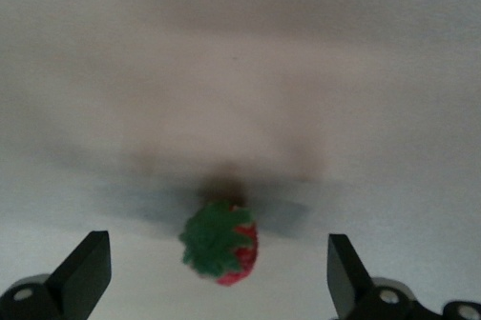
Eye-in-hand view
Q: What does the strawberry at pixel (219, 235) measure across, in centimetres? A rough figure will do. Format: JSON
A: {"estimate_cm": 3}
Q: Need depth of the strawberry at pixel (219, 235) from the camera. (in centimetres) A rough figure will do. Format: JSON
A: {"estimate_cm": 15}
